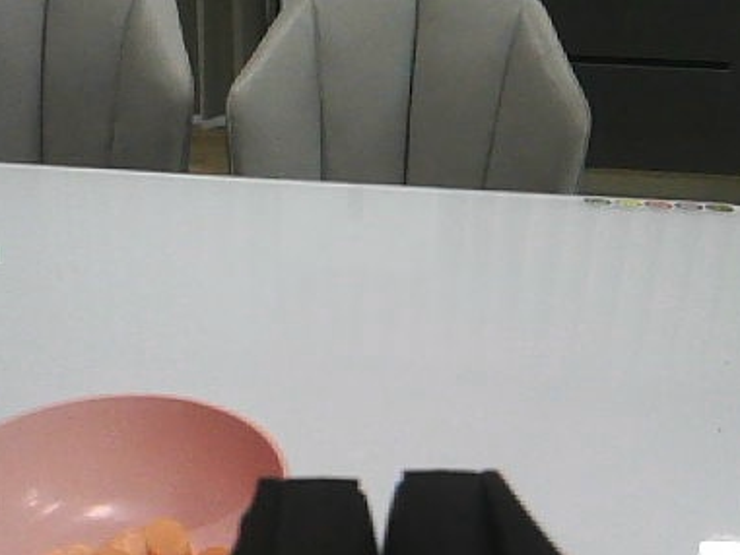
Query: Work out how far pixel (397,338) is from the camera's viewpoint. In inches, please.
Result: About 24.1 in
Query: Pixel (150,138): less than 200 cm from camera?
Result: Yep
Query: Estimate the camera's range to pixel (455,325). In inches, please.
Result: About 25.0 in
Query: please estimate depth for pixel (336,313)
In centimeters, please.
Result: About 64.2 cm
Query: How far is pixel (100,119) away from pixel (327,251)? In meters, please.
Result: About 0.747 m
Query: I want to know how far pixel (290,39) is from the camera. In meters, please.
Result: About 1.294 m
